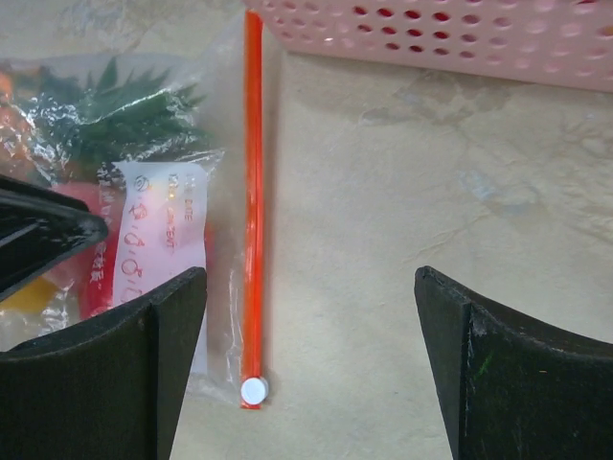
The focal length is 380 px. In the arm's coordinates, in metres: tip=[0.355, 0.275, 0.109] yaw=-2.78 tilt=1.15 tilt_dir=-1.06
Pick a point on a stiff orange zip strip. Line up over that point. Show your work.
Stiff orange zip strip: pixel (254, 244)
Spot straight below the gripper: (357, 293)
Offset right in the image ≈ -0.067 m
Offset up in the image ≈ 0.033 m
Image right, in the arm's axes = (cos(yaw), sin(yaw)) = (cos(-2.78), sin(-2.78)) = (-0.935, -0.354)
Image up, in the arm's axes = (-sin(yaw), cos(yaw)) = (0.354, -0.935)
Move = offset right × image right + offset up × image up = -0.067 × (-0.935, -0.354) + 0.033 × (0.354, -0.935) = (0.074, -0.007) m
Goal = tip + move = (0.355, 0.275) + (0.074, -0.007) = (0.429, 0.268) m
Distance to move = √(0.074² + (-0.007)²) = 0.074 m
Lined up already (within 0.02 m)? 0.074 ≥ 0.02, so no
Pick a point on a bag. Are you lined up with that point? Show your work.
Bag: pixel (132, 134)
Spot straight below the gripper: (357, 293)
Offset right in the image ≈ -0.181 m
Offset up in the image ≈ 0.133 m
Image right, in the arm's axes = (cos(yaw), sin(yaw)) = (cos(-2.78), sin(-2.78)) = (-0.935, -0.354)
Image up, in the arm's axes = (-sin(yaw), cos(yaw)) = (0.354, -0.935)
Move = offset right × image right + offset up × image up = -0.181 × (-0.935, -0.354) + 0.133 × (0.354, -0.935) = (0.216, -0.060) m
Goal = tip + move = (0.355, 0.275) + (0.216, -0.060) = (0.571, 0.215) m
Distance to move = √(0.216² + (-0.060)²) = 0.224 m
Lined up (within 0.02 m)? 0.224 ≥ 0.02, so no
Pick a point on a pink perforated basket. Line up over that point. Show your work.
Pink perforated basket: pixel (552, 42)
Spot straight below the gripper: (357, 293)
Offset right in the image ≈ 0.110 m
Offset up in the image ≈ 0.112 m
Image right, in the arm's axes = (cos(yaw), sin(yaw)) = (cos(-2.78), sin(-2.78)) = (-0.935, -0.354)
Image up, in the arm's axes = (-sin(yaw), cos(yaw)) = (0.354, -0.935)
Move = offset right × image right + offset up × image up = 0.110 × (-0.935, -0.354) + 0.112 × (0.354, -0.935) = (-0.063, -0.144) m
Goal = tip + move = (0.355, 0.275) + (-0.063, -0.144) = (0.292, 0.131) m
Distance to move = √((-0.063)² + (-0.144)²) = 0.157 m
Lined up already (within 0.02 m)? 0.157 ≥ 0.02, so no
